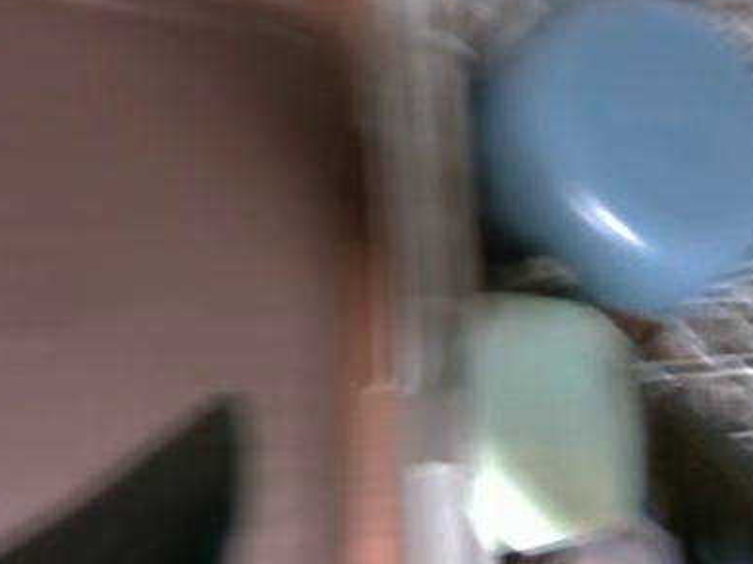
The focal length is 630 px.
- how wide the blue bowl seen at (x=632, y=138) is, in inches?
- 6.7in.
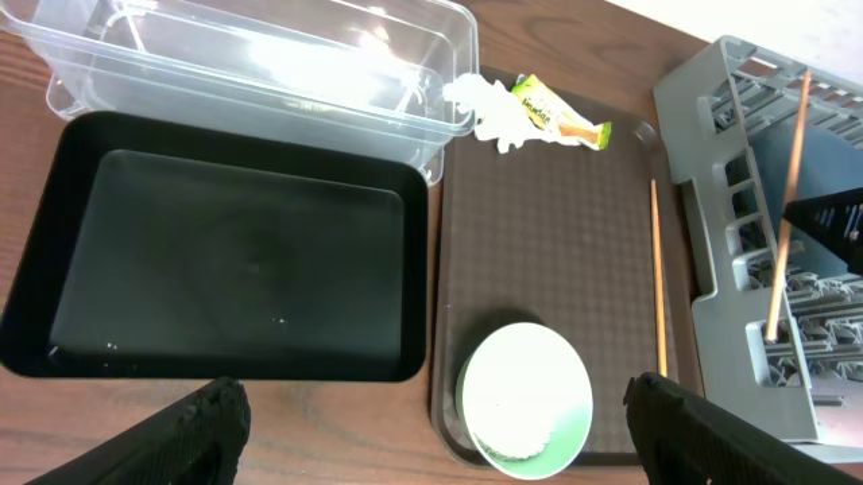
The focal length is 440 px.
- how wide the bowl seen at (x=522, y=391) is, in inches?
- 4.5in.
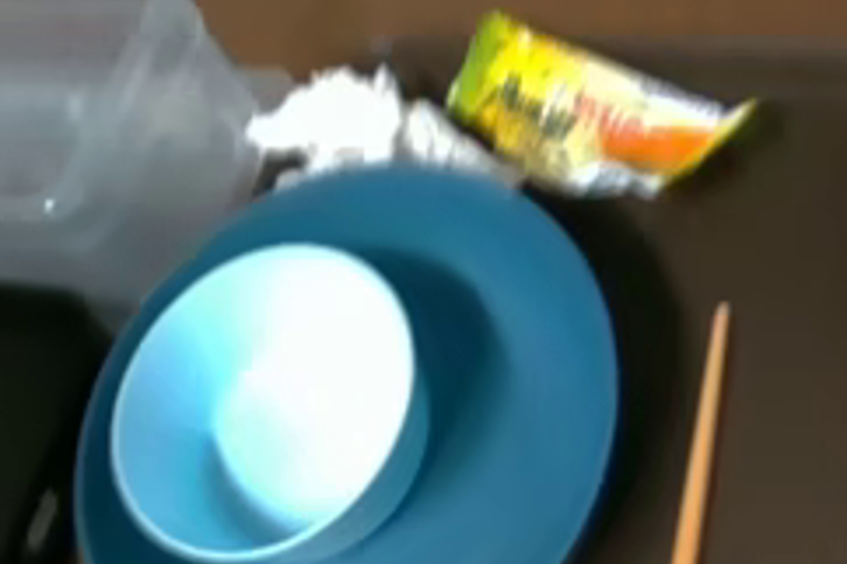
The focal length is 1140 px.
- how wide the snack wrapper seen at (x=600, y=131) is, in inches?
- 2.1in.
